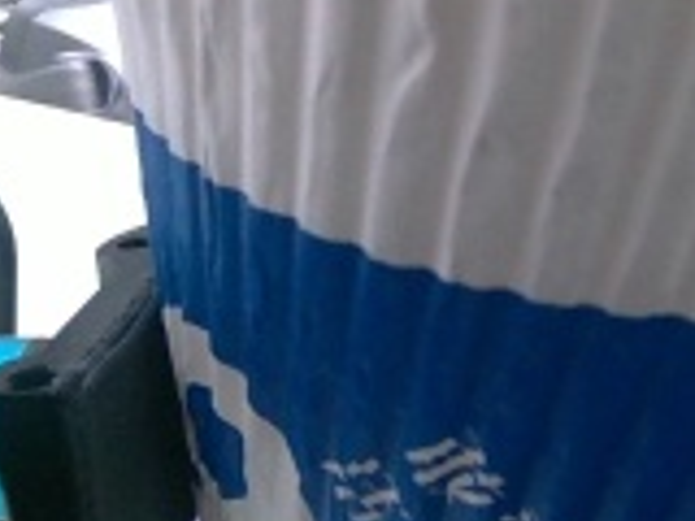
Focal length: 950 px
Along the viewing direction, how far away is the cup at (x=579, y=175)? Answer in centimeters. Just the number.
5.0
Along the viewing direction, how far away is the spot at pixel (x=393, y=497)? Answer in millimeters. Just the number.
67
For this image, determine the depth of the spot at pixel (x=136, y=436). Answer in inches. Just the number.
3.2
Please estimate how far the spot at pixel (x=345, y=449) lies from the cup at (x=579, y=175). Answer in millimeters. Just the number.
28
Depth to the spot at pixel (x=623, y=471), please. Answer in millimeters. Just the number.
59
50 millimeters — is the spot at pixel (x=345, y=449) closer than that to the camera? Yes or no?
No
